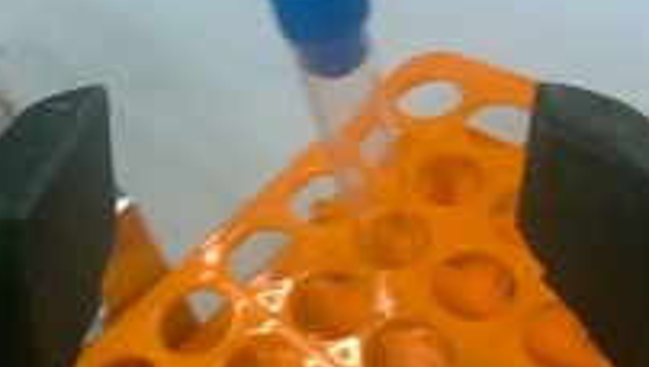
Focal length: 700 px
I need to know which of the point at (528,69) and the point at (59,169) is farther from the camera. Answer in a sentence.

Seen from the camera, of the point at (528,69) and the point at (59,169) the further one is the point at (528,69).

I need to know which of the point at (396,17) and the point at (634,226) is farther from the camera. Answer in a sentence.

Seen from the camera, of the point at (396,17) and the point at (634,226) the further one is the point at (396,17).

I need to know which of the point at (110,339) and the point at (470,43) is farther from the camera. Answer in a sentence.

Seen from the camera, of the point at (110,339) and the point at (470,43) the further one is the point at (470,43).

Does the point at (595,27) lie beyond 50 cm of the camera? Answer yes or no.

No

